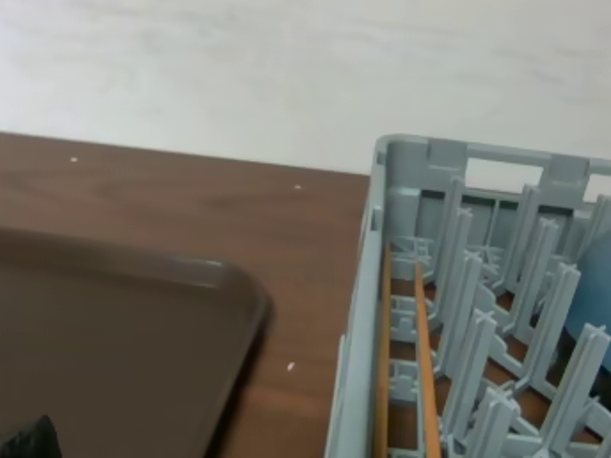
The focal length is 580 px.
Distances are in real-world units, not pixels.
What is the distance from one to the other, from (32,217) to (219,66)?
22.0 centimetres

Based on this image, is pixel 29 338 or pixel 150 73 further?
pixel 150 73

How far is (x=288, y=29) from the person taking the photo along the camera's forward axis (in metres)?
0.549

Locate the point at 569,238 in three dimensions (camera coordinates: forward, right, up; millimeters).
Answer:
(441, 210, -8)

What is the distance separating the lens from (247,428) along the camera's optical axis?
1.014ft

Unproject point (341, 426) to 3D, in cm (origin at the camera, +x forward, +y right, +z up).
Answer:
(18.5, 1.2, -6.4)

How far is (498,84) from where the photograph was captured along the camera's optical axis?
0.543 meters

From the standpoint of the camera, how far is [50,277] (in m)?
0.415

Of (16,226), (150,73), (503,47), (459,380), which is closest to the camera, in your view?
(459,380)

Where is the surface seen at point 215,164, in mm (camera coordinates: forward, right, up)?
(616, -91, 67)

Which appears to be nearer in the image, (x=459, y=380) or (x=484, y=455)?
(x=484, y=455)

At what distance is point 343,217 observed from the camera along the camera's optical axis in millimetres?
530

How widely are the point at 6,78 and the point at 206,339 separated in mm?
409

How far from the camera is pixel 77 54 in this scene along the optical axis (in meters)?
0.590

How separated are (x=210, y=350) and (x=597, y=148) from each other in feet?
1.412

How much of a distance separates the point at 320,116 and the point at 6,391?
374 mm

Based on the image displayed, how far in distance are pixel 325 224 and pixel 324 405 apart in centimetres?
21.5

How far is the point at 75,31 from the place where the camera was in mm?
580

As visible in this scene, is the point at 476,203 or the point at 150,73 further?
the point at 150,73

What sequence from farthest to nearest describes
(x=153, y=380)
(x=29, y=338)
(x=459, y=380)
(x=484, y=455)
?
(x=29, y=338)
(x=153, y=380)
(x=459, y=380)
(x=484, y=455)

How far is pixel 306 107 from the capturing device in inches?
22.87

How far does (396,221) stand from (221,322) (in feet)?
0.550

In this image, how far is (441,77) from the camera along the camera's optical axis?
0.548 meters
